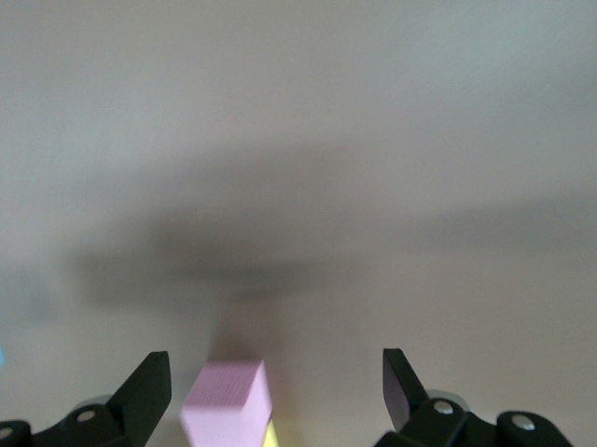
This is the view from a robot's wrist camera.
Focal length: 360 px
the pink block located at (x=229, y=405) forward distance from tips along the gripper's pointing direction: 4.7 inches.
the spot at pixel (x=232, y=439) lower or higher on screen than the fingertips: Lower.
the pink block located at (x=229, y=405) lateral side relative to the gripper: Left.
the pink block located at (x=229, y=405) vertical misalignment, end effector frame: 4.0 inches down.
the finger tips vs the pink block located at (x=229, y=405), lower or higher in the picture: Higher.
